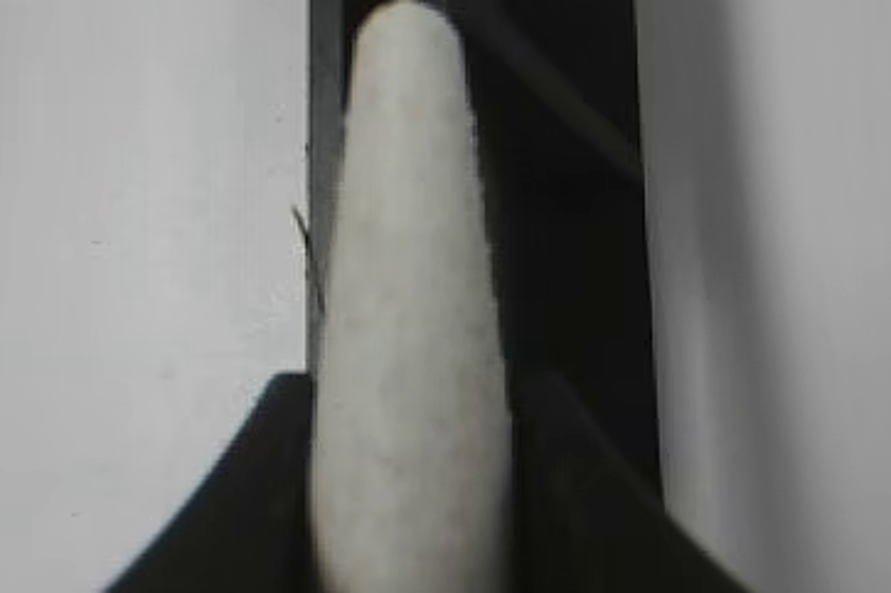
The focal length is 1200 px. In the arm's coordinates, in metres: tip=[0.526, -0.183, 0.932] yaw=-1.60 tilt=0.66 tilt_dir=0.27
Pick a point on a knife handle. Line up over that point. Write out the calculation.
Knife handle: at (414, 338)
Going straight down, the gripper lands at: (418, 468)
Gap right in the picture ≈ 0.006 m
Gap up in the picture ≈ 0.010 m
Picture right, in the arm's axes = (cos(yaw), sin(yaw)) = (cos(-1.60), sin(-1.60)) = (-0.029, -1.000)
Picture up, in the arm's axes = (-sin(yaw), cos(yaw)) = (1.000, -0.029)
Move = gap right × picture right + gap up × picture up = 0.006 × (-0.029, -1.000) + 0.010 × (1.000, -0.029) = (0.010, -0.006) m
New position = tip + move = (0.526, -0.183) + (0.010, -0.006) = (0.536, -0.189) m
Distance to move = √(0.010² + (-0.006)²) = 0.012 m
Lined up to begin with (within 0.02 m)? 0.012 < 0.02, so yes
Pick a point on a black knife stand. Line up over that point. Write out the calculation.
Black knife stand: at (562, 40)
Going straight down, the gripper lands at: (418, 468)
Gap right in the picture ≈ 0.005 m
Gap up in the picture ≈ 0.097 m
Picture right, in the arm's axes = (cos(yaw), sin(yaw)) = (cos(-1.60), sin(-1.60)) = (-0.029, -1.000)
Picture up, in the arm's axes = (-sin(yaw), cos(yaw)) = (1.000, -0.029)
Move = gap right × picture right + gap up × picture up = 0.005 × (-0.029, -1.000) + 0.097 × (1.000, -0.029) = (0.097, -0.008) m
New position = tip + move = (0.526, -0.183) + (0.097, -0.008) = (0.623, -0.191) m
Distance to move = √(0.097² + (-0.008)²) = 0.097 m
Lined up to begin with (within 0.02 m)? 0.097 ≥ 0.02, so no
